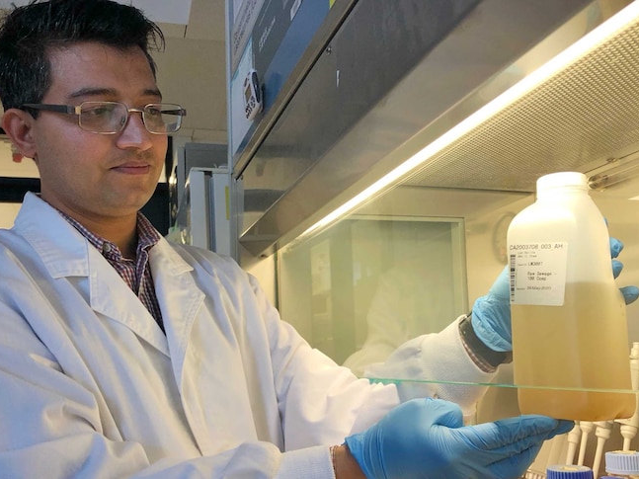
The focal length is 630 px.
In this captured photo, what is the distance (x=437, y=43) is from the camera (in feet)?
1.87

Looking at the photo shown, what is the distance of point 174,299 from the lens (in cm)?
117

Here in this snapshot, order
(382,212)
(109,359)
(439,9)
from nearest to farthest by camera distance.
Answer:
(439,9) < (109,359) < (382,212)

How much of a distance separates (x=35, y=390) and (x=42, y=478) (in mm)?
114

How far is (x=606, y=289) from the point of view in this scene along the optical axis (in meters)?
0.63

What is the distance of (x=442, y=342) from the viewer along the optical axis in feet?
3.08

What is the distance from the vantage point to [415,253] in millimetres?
1216

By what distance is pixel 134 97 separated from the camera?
113 cm

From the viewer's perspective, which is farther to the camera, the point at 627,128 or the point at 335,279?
the point at 335,279

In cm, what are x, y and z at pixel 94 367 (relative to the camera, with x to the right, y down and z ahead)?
(-36, 21, 100)

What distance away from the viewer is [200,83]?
3.33 meters

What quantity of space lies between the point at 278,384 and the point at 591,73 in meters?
0.82

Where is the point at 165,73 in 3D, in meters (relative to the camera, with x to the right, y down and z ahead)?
(-0.79, -0.85, 3.20)

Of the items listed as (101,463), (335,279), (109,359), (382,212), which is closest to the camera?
(101,463)

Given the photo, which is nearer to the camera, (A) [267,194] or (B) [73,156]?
(B) [73,156]

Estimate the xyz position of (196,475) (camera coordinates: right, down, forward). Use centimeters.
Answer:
(-16, 30, 80)

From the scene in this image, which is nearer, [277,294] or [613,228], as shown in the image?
[613,228]

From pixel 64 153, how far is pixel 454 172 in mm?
674

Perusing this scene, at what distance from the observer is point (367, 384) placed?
114 cm

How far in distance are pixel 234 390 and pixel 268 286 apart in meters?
0.74

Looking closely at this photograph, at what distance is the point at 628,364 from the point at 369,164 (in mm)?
394

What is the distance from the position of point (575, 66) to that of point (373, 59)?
221 millimetres

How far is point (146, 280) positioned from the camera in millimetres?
1249
